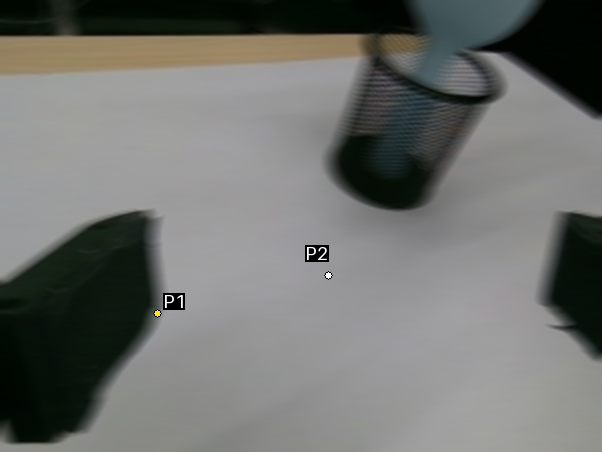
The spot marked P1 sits 20.9 centimeters from the camera.
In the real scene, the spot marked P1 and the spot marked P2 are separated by 9.8 centimeters, point to point.
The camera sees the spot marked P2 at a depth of 24.9 centimeters.
